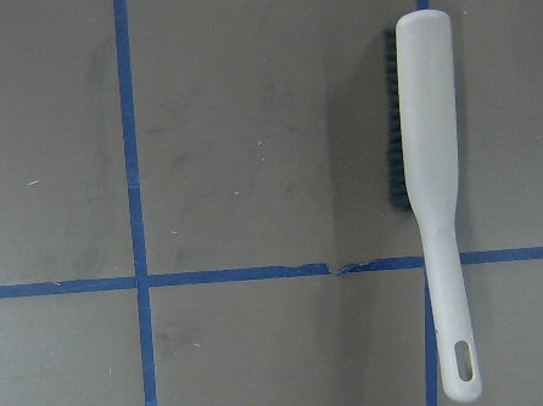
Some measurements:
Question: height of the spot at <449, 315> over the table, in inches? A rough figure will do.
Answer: about 3 in

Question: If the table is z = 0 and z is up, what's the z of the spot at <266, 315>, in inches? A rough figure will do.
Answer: about 0 in

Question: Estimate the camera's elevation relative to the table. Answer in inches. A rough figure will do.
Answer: about 18 in

